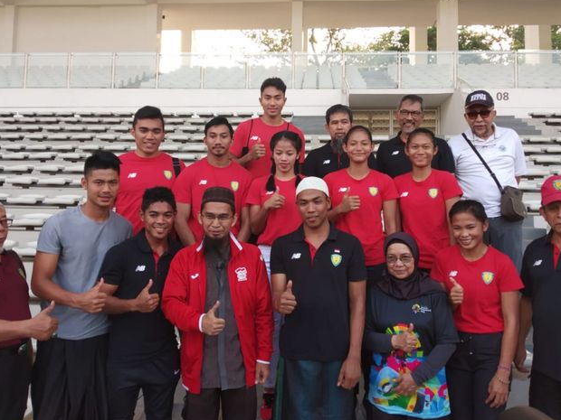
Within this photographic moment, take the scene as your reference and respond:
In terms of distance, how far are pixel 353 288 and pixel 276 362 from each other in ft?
3.12

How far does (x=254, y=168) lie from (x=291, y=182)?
70 cm

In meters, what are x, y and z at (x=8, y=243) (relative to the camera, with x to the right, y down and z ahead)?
(-3.02, 0.37, 4.80)

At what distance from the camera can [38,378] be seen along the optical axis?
86.9 inches

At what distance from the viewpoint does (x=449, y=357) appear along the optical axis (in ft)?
6.82

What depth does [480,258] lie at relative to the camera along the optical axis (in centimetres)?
229

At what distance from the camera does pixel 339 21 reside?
1716cm

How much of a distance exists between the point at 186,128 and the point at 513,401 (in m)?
9.45

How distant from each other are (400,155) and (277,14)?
1547 cm

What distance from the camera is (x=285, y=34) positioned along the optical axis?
97.0ft

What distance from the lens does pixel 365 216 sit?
2.58m

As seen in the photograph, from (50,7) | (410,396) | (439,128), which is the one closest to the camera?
(410,396)

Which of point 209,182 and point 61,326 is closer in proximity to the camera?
point 61,326

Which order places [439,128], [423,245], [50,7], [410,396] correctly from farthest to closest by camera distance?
[50,7] → [439,128] → [423,245] → [410,396]

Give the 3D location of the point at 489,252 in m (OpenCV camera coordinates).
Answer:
(1.11, 0.23, 2.31)

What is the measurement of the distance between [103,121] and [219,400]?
10.8 metres

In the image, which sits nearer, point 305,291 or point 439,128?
point 305,291

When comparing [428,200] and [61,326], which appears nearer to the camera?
[61,326]

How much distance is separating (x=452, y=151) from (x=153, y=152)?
217 cm

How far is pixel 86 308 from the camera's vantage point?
2.05 metres

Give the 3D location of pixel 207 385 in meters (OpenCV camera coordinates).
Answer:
(-0.35, 0.84, 2.07)

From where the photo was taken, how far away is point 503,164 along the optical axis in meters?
3.04

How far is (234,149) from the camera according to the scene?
344 cm
